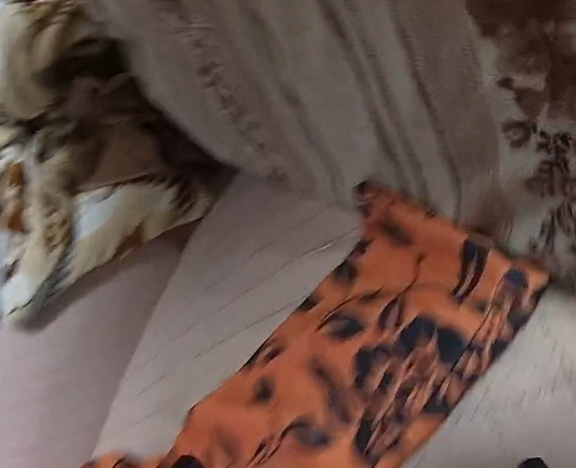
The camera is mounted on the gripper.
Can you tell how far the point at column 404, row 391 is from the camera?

Roughly 17.2 cm

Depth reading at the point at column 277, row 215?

Roughly 37.9 cm

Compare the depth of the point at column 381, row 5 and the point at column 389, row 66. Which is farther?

The point at column 389, row 66

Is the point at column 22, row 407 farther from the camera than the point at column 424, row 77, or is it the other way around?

The point at column 22, row 407

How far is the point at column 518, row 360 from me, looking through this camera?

Roughly 14.3 cm

